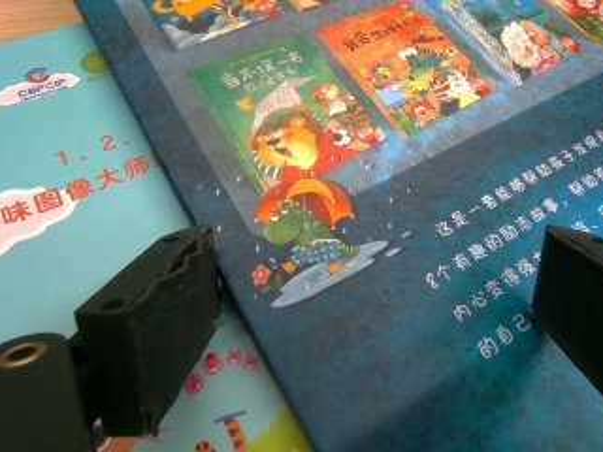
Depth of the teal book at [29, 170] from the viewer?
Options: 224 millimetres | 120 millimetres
120 millimetres
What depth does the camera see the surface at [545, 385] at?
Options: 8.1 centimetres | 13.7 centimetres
8.1 centimetres
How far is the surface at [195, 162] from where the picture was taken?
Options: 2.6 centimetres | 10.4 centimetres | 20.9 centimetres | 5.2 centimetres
10.4 centimetres
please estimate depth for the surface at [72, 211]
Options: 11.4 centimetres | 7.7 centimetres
11.4 centimetres
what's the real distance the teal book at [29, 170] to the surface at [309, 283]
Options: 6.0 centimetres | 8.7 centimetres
8.7 centimetres
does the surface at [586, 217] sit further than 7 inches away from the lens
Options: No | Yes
No
